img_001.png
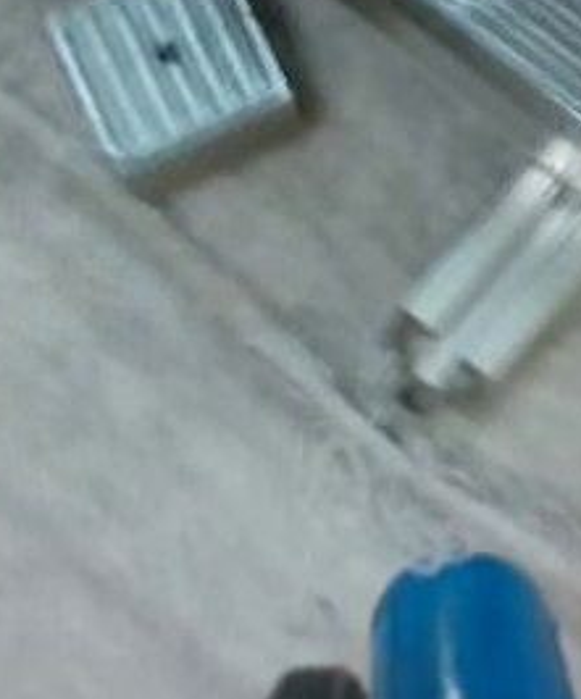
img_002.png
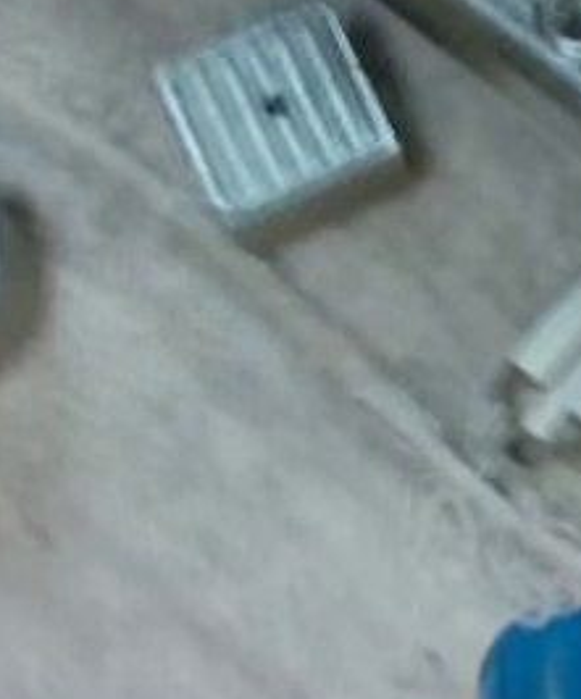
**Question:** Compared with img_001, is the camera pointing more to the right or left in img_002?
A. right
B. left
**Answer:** B

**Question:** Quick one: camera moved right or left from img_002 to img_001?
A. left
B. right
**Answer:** B

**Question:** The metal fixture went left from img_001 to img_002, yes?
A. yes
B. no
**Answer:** B

